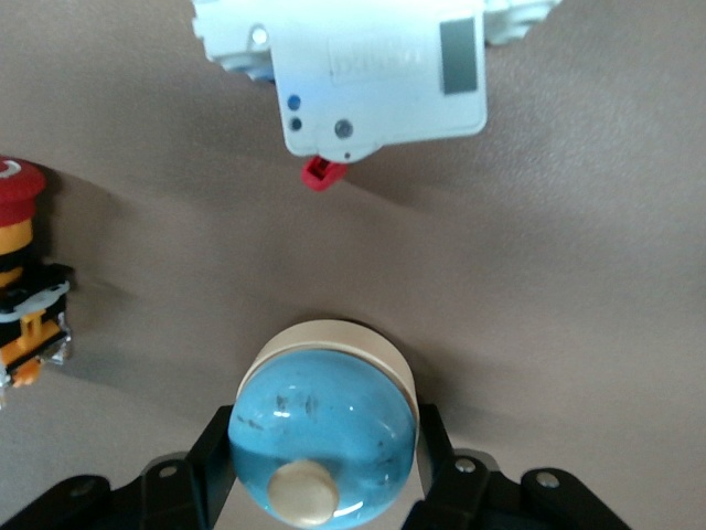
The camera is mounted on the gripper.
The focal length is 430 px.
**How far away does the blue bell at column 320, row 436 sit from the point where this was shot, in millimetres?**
Close to 119 millimetres.

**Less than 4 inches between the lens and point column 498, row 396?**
No.

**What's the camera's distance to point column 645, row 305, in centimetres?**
About 13.2 centimetres from the camera.

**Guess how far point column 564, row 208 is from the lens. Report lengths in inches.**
Looks like 5.0 inches.

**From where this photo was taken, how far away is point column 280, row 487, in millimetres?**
117 millimetres or so.

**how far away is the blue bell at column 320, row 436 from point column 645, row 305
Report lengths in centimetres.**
Somewhere around 10.7 centimetres.

